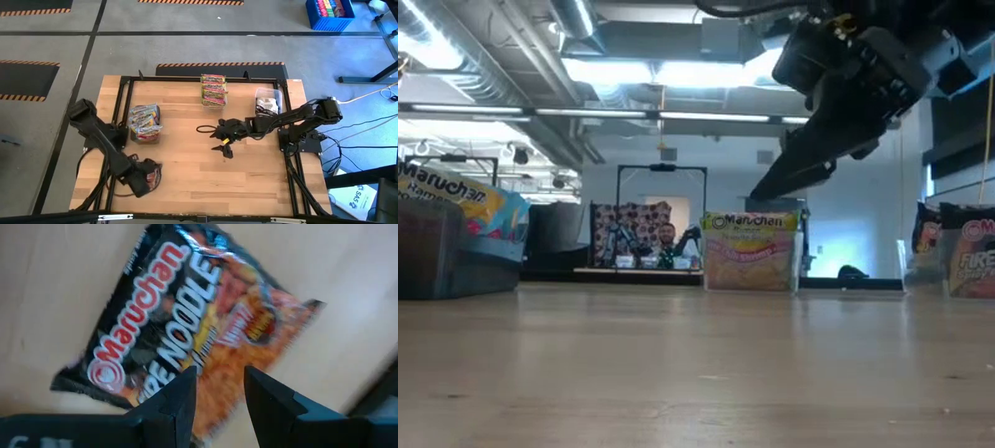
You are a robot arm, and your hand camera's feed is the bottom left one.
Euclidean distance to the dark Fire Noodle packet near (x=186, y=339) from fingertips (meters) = 0.032
